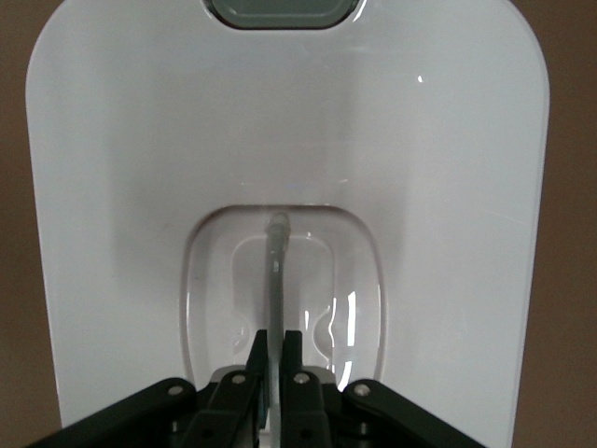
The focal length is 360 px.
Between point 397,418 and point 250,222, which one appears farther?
point 250,222

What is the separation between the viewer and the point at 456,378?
0.565 ft

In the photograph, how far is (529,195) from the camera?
15.8cm

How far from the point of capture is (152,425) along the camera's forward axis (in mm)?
100

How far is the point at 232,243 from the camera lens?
169 millimetres

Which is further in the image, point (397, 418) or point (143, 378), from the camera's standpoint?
point (143, 378)

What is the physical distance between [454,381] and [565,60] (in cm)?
15.4

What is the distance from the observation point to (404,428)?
93 mm

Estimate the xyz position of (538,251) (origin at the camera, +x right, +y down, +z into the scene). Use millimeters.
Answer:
(115, 11, 174)

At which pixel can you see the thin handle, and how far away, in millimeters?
[275,271], 163 millimeters

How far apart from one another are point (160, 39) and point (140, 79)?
0.019 m

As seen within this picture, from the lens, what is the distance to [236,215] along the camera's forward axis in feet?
0.547

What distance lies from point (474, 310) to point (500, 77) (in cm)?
10.2

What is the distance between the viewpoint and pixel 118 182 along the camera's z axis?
16.4cm

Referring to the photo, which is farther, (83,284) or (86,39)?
(83,284)

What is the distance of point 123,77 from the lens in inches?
6.10

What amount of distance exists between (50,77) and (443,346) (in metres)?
0.216

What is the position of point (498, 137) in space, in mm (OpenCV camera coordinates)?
(84, -39, 153)
